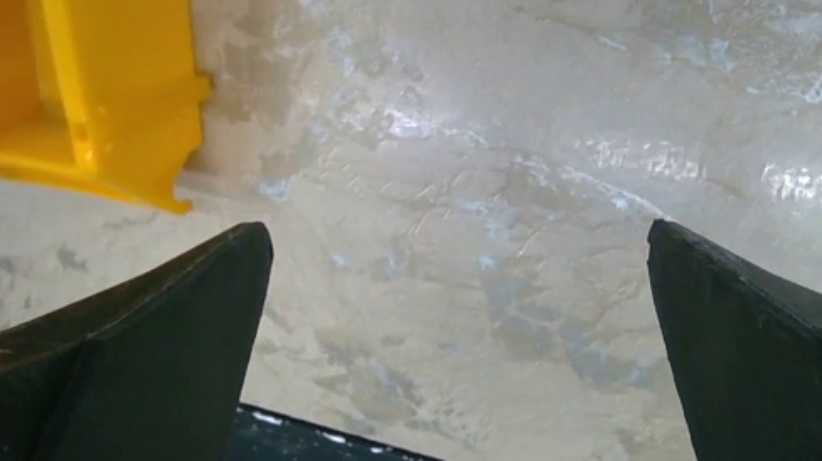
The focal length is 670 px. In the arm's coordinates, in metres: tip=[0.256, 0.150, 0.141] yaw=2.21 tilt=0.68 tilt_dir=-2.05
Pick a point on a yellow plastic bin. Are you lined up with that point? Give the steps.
Yellow plastic bin: at (41, 115)
Going straight down, the gripper lands at: (565, 122)
Gap right in the picture: about -0.283 m
Gap up in the picture: about -0.015 m
Picture right, in the arm's axes = (cos(yaw), sin(yaw)) = (cos(2.21), sin(2.21)) = (-0.597, 0.803)
Picture up, in the arm's axes = (-sin(yaw), cos(yaw)) = (-0.803, -0.597)
Move = gap right * picture right + gap up * picture up = -0.283 * (-0.597, 0.803) + (-0.015) * (-0.803, -0.597) = (0.181, -0.218) m
Goal = tip + move = (0.256, 0.150) + (0.181, -0.218) = (0.437, -0.068) m
Distance to move = sqrt(0.181^2 + (-0.218)^2) = 0.283 m
Lined up (within 0.02 m)? 0.283 >= 0.02, so no
